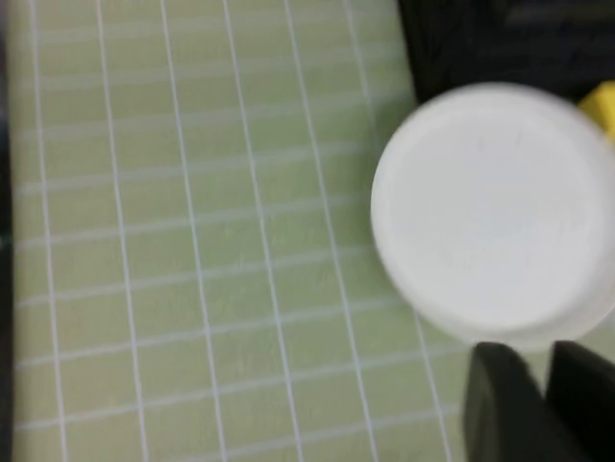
- How far back from the lens is the spot at pixel x=161, y=410? Tell me briefly.
- Depth: 15.9 inches.
- Need depth of the spot at pixel x=65, y=283 from the camera. Tell me briefly.
- Roughly 16.5 inches from the viewpoint.
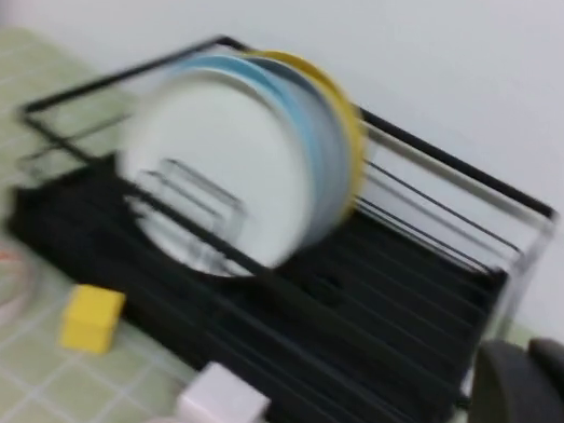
- How far back from the lens is the spot at pixel x=466, y=333? Tell me briefly.
- Depth: 26.4 inches.
- Need depth of the spot at pixel x=322, y=140 from the camera. Tell me briefly.
- Roughly 22.3 inches from the viewpoint.
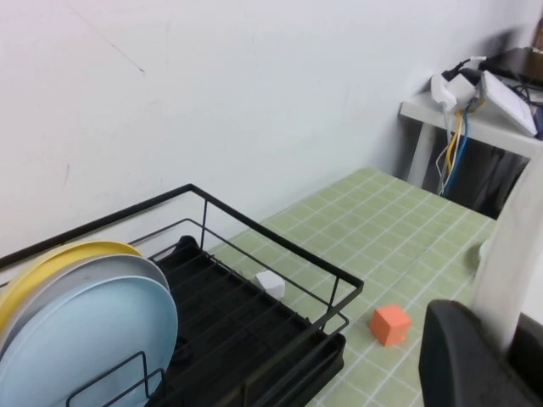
- How far back from the lens is the spot at pixel x=157, y=22? Tell me briefly.
- Depth: 23.8 inches.
- Need depth of the spot at pixel x=97, y=372 from the camera. Tell me briefly.
- Roughly 19.8 inches from the viewpoint.
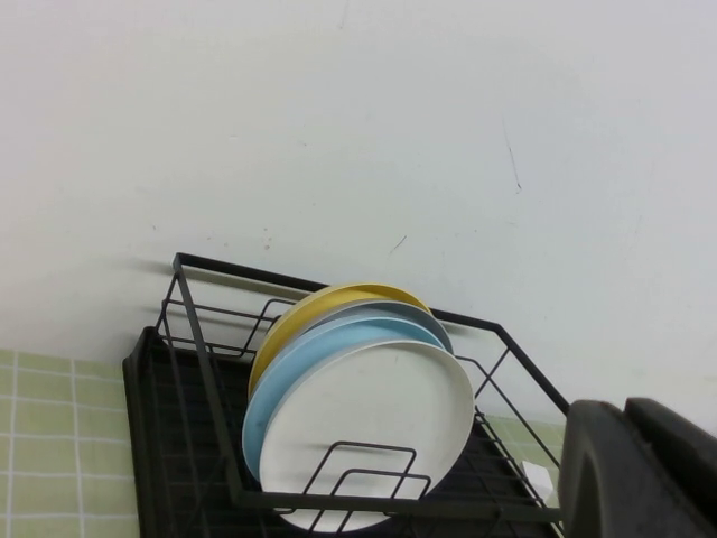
- How far back from the lens is the spot at pixel x=232, y=18? Tell me briefly.
- Depth: 22.9 inches.
- Need depth of the spot at pixel x=556, y=372 from the camera. Tell me briefly.
- Roughly 39.3 inches from the viewpoint.
